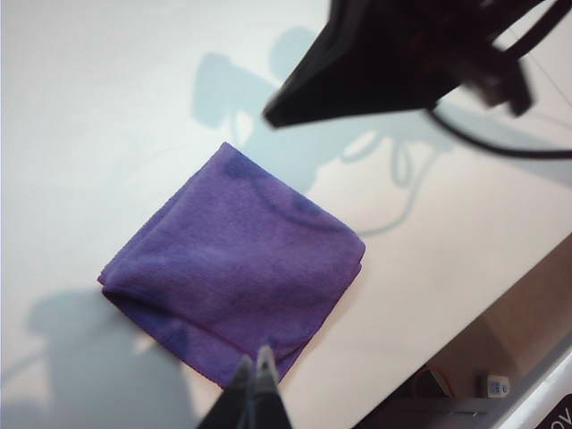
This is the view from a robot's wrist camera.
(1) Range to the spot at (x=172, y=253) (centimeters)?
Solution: 29.0
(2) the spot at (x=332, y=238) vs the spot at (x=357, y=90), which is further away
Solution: spot at (x=332, y=238)
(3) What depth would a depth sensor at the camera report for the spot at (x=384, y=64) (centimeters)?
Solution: 18.8
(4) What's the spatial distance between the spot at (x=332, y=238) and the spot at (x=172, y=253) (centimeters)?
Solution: 12.4
